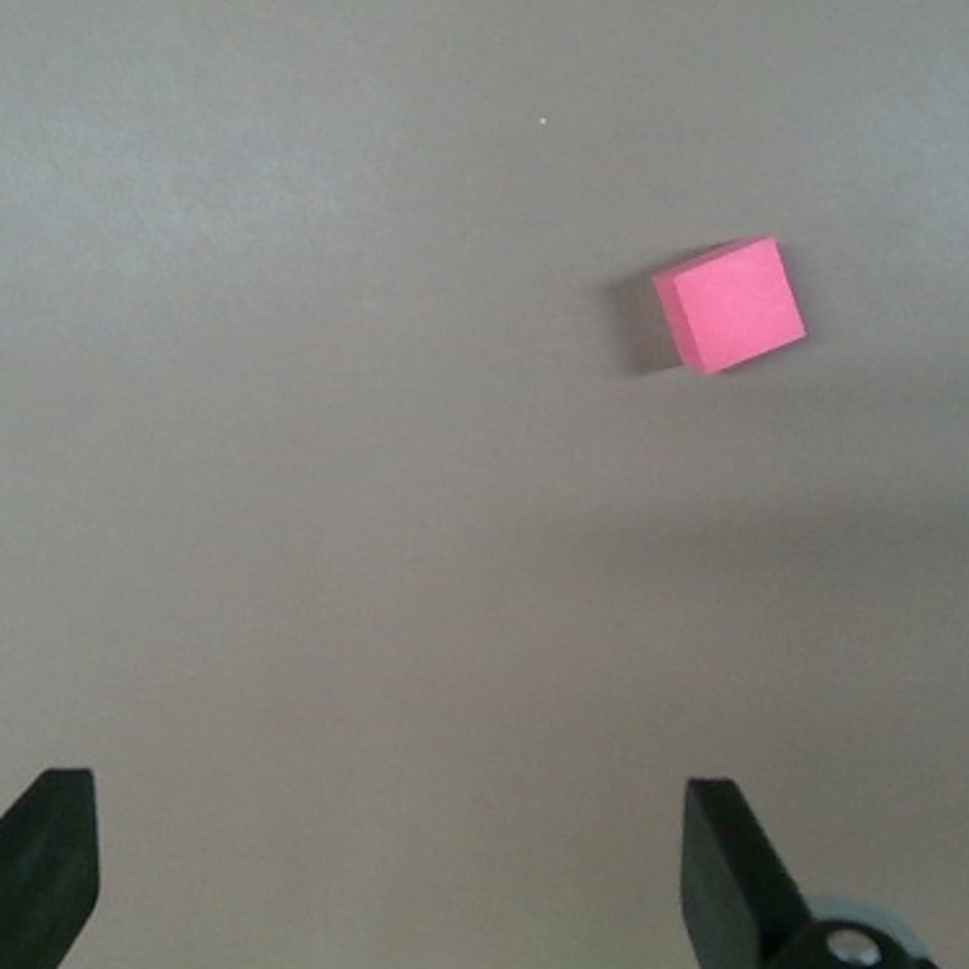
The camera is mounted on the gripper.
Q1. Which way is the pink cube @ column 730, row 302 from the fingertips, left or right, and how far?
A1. Right 6.4 in

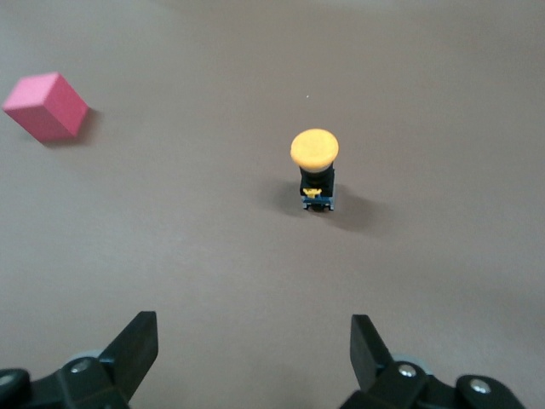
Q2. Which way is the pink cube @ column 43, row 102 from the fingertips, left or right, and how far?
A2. Left 10.7 in

